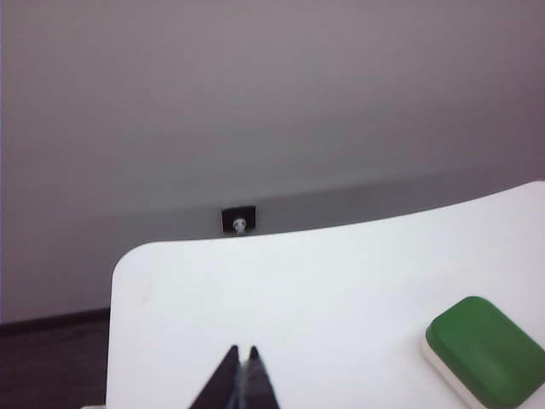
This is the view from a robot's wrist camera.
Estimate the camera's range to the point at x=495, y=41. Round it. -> I'd estimate 31 inches.
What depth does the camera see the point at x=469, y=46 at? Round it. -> That's 31 inches.
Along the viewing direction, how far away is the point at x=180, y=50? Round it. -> 26 inches or so.
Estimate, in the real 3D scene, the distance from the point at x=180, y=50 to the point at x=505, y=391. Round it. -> About 26 inches, straight-line.
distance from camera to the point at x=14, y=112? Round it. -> I'd say 27 inches.
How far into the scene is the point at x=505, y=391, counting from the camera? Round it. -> 14 inches, roughly.
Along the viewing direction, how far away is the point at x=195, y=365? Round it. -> I'd estimate 16 inches.
